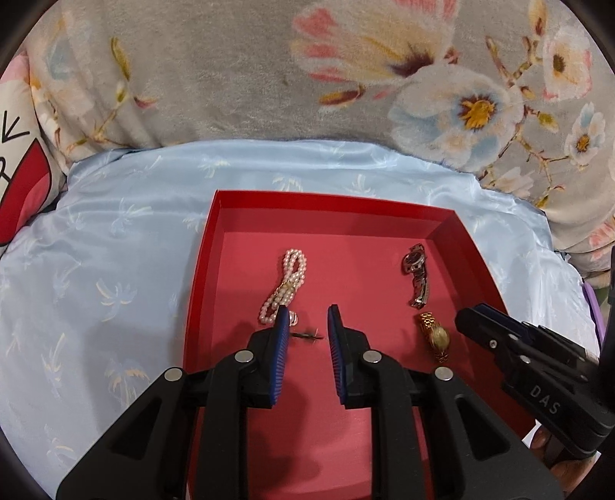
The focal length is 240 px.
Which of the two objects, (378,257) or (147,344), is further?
(378,257)

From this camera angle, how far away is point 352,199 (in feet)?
0.65

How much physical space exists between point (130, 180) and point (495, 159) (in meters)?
0.55

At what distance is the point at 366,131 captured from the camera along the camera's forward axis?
288mm

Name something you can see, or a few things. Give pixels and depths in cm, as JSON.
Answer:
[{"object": "pale blue satin sheet", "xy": [115, 250], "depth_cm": 17.3}, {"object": "grey floral blanket", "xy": [231, 77], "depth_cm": 21.1}]

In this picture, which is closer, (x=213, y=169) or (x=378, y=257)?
(x=378, y=257)

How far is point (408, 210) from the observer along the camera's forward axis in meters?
0.21

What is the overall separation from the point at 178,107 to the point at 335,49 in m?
0.20

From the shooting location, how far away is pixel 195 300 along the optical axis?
123 mm

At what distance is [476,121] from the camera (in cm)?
24.0

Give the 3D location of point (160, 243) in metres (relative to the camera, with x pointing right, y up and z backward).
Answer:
(-0.137, 0.006, -0.189)

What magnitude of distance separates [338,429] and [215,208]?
0.18m

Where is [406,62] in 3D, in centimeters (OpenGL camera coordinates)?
(11.3, 21.5, -19.1)

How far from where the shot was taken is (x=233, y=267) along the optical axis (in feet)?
0.62

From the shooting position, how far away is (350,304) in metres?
0.19

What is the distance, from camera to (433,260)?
23.3 cm

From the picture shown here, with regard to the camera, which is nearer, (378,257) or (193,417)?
(193,417)

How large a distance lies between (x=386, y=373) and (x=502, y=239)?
0.33 meters
